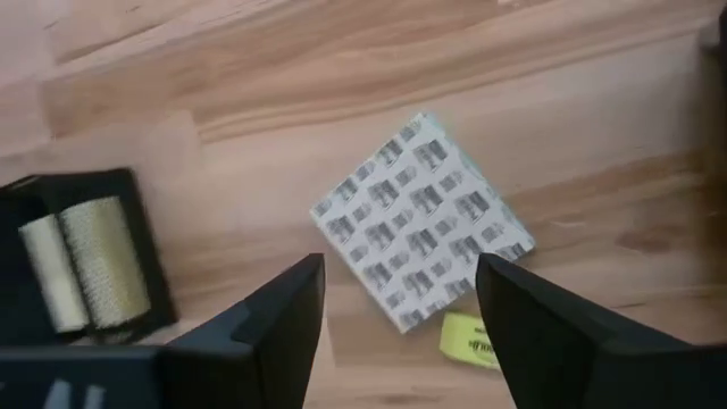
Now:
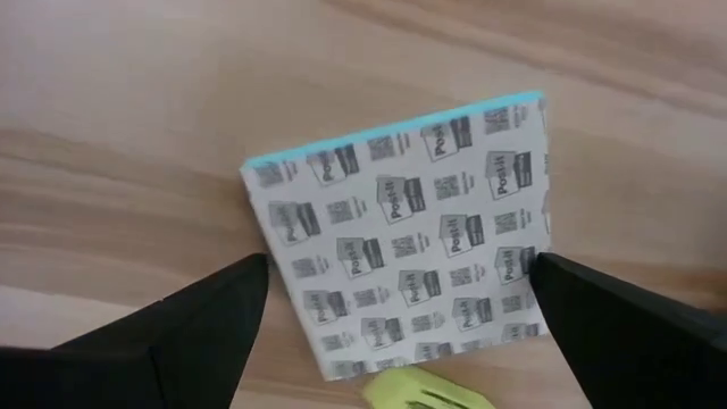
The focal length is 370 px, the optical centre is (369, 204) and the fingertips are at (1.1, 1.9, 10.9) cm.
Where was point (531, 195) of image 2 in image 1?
[451, 161]
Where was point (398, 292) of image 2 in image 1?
[412, 252]
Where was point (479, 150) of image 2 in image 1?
[408, 151]
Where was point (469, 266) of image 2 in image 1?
[444, 219]
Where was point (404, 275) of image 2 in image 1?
[410, 238]
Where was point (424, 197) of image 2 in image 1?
[394, 188]
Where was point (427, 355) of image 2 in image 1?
[456, 292]
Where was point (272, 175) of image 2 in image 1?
[322, 209]
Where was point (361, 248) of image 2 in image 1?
[378, 230]
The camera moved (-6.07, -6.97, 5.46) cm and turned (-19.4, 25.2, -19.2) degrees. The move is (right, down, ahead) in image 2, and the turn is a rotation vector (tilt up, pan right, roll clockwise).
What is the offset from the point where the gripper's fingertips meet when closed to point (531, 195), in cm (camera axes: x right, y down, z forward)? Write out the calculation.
In image 1: (451, 161)
Lens distortion: small
Without the rotation = (451, 161) rotated by (19.4, -25.2, 19.2) degrees = (321, 29)
Parallax in x = 321 - 531 = -210 px
Pixels from centre = 321 - 369 = -48 px
Depth = (focal length · move right - pixels from centre · move ahead) / parallax = (370 · (-6.07) - (-48) · 5.46) / (-210) = (-2245.9 - (-262.08)) / (-210) = -1983.82 / (-210) = 9.4 cm
Right of the camera = (x - centre x) · depth / focal length = (531 - 369) · 9.4 / 370 = 4.1 cm
Down from the camera = (y - centre y) · depth / focal length = (195 - 204) · 9.4 / 370 = -0.2 cm
Offset = (right, down, depth) - fingertips = (4.1, -0.2, 9.4) - (1.1, 1.9, 10.9) = (3.0, -2.1, -1.5) cm
Would closing now pinch that exact spot? no
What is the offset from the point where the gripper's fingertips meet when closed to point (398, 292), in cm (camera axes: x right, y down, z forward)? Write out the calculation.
In image 1: (412, 252)
Lens distortion: small
Without the rotation = (412, 252) rotated by (19.4, -25.2, 19.2) degrees = (248, 108)
Parallax in y = 108 - 292 = -184 px
Pixels from centre = 108 - 204 = -96 px
Depth = (focal length · move down - pixels from centre · move ahead) / parallax = (370 · (-6.97) - (-96) · 5.46) / (-184) = (-2578.9 - (-524.16)) / (-184) = -2054.74 / (-184) = 11.2 cm
Right of the camera = (x - centre x) · depth / focal length = (398 - 369) · 11.2 / 370 = 0.9 cm
Down from the camera = (y - centre y) · depth / focal length = (292 - 204) · 11.2 / 370 = 2.7 cm
Offset = (right, down, depth) - fingertips = (0.9, 2.7, 11.2) - (1.1, 1.9, 10.9) = (-0.2, 0.8, 0.3) cm
Would closing now pinch that exact spot? yes
